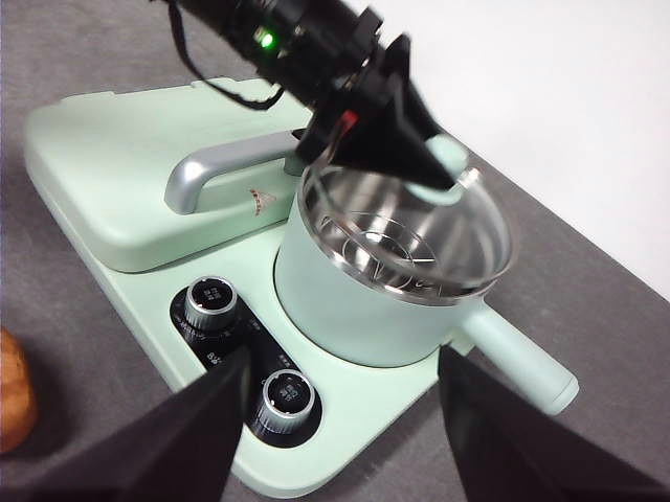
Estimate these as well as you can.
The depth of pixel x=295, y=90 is 28.4 cm.
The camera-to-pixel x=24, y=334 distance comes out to 33.5 cm.
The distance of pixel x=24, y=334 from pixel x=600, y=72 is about 66.5 cm.
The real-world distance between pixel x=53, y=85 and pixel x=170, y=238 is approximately 33.4 cm.
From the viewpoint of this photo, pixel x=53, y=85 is 52.8 cm away.
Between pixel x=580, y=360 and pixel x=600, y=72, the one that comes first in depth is pixel x=580, y=360.
